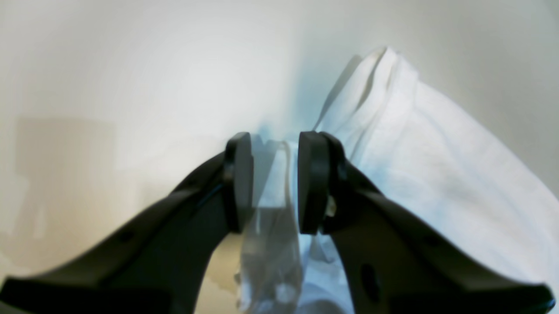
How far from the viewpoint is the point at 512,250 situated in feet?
0.552

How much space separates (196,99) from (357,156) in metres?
0.104

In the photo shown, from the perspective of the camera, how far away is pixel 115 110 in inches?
5.55

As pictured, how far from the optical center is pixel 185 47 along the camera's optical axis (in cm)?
14.6

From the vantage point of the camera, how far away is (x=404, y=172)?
0.475ft

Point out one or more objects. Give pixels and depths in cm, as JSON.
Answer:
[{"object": "t-shirt", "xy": [437, 175], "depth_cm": 14.9}]

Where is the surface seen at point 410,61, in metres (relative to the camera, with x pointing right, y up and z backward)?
(0.090, 0.070, -0.169)

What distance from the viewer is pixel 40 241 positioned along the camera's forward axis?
0.449 ft

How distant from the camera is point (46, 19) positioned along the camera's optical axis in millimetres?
133

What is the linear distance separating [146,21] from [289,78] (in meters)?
0.093

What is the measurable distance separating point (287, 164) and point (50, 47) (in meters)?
0.154

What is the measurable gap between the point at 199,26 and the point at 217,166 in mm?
104

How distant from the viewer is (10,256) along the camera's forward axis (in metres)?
0.134

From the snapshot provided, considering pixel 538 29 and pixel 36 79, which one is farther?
pixel 538 29

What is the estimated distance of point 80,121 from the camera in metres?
0.138

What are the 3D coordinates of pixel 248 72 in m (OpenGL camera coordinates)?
(-0.023, 0.056, -0.152)
